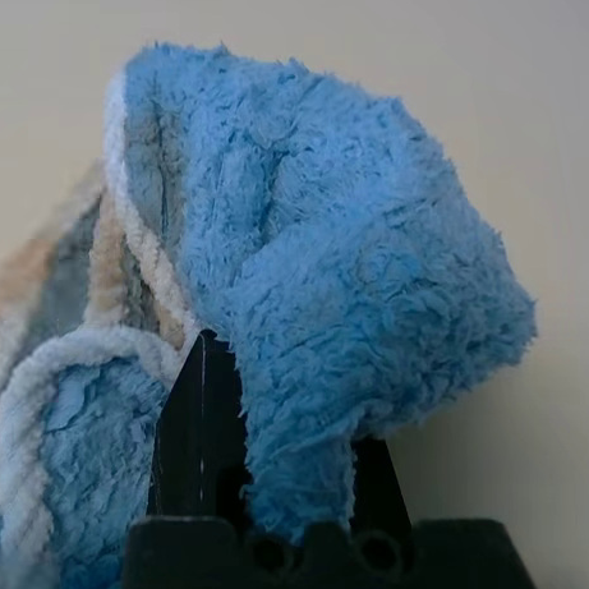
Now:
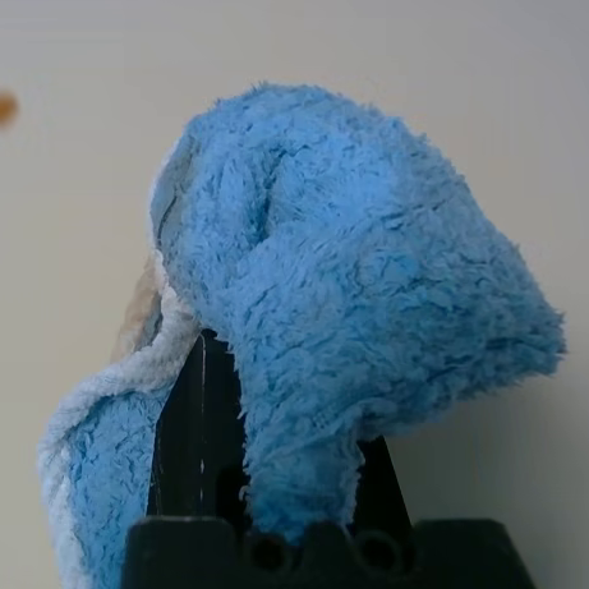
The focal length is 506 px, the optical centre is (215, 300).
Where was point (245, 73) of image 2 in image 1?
hidden
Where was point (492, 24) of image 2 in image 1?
[578, 89]
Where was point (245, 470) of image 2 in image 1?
on the gripper
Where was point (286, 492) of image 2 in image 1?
moved
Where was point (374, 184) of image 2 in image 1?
moved
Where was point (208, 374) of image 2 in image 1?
on the gripper
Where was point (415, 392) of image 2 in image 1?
on the gripper
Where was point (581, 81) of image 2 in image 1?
out of view
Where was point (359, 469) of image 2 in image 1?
on the gripper
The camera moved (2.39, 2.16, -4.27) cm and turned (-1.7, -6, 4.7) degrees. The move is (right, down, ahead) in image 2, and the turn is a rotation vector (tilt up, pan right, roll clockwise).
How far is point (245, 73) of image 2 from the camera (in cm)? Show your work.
In image 1: hidden, so can't triangulate
Depth ≈ 20.5 cm
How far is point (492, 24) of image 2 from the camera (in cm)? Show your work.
In image 1: (578, 89)
Lens distortion: small
Without the rotation = (578, 89) rotated by (1.7, 6, -4.7) degrees = (649, 17)
Parallax in x = 649 − 492 = 157 px
Pixels from centre = 649 − 215 = 434 px
Depth = (focal length × move right − pixels from centre × move ahead) ÷ parallax = (506 × 2.39 − 434 × (-4.27)) ÷ 157 = (1209.34 − (-1853.18)) ÷ 157 = 3062.52 ÷ 157 = 19.5 cm
